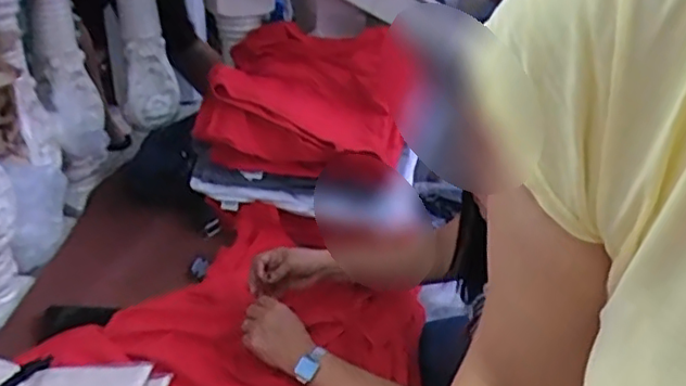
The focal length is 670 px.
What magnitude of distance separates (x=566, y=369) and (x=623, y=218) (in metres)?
0.146

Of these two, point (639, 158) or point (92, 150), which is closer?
point (639, 158)

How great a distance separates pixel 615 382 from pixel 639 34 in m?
0.148

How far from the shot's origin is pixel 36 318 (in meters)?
1.010

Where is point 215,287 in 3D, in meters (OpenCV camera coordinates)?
(-0.207, 0.154, 1.095)

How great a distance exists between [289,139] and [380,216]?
23.3 cm

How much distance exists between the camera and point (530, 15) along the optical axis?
267 mm

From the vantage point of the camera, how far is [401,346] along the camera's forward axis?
100.9 cm

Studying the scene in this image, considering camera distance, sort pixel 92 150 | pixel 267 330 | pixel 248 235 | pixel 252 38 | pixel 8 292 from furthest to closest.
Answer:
pixel 252 38 > pixel 92 150 > pixel 248 235 > pixel 8 292 > pixel 267 330

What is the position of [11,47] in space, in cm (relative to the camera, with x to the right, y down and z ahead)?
(-53.8, -23.7, 109.4)

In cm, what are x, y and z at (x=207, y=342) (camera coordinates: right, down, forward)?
(-19.4, 21.4, 96.9)

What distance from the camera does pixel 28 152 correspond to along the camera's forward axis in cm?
115.0

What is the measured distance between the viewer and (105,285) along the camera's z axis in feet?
3.691

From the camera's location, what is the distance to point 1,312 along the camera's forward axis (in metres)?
1.086

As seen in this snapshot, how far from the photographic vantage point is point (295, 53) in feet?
4.740

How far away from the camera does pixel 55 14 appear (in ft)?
4.126

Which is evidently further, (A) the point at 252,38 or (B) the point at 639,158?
(A) the point at 252,38

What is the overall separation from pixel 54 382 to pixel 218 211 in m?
0.575

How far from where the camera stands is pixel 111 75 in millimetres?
2121

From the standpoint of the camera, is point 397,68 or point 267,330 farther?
point 397,68

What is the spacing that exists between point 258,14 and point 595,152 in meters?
1.326

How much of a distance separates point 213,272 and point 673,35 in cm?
96.6

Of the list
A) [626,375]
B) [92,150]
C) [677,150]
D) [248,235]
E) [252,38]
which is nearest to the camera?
[677,150]
